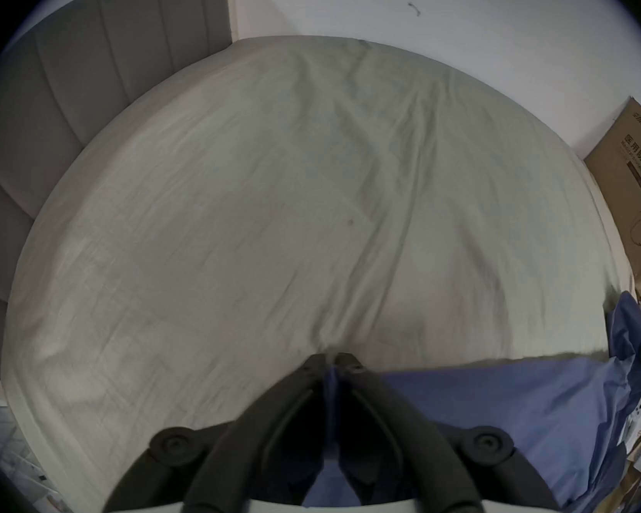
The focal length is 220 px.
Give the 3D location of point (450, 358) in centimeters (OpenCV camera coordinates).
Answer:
(7.4, 5.8, 10.1)

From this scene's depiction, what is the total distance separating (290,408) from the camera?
65 millimetres

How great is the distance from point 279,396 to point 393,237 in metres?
0.109

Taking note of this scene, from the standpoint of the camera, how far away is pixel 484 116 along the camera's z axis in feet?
0.836

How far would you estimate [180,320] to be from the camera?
4.16 inches

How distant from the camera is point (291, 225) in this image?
134mm

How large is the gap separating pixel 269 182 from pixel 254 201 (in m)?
0.019

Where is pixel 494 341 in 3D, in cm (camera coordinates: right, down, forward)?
(11.2, 5.4, 10.5)

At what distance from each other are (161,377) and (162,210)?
0.118m

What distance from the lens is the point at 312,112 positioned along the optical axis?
0.645 feet

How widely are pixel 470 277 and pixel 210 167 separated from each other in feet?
0.695

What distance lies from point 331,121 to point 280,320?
185 mm

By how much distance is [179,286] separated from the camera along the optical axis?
11.4 centimetres

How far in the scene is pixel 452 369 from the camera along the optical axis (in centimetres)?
10.0

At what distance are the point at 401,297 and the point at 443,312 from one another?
2.8 centimetres

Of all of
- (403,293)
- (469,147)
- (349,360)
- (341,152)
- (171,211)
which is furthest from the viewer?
(469,147)

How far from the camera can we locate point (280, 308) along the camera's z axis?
0.112m

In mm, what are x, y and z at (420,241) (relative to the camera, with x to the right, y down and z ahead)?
(65, -10, 133)

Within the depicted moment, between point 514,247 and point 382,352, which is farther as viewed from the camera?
point 514,247

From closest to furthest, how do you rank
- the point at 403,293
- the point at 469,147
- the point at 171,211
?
the point at 403,293, the point at 171,211, the point at 469,147

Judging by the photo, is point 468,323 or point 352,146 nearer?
point 468,323

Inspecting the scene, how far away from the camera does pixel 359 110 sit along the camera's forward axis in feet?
0.664

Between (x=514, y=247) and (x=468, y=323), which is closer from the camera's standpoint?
(x=468, y=323)
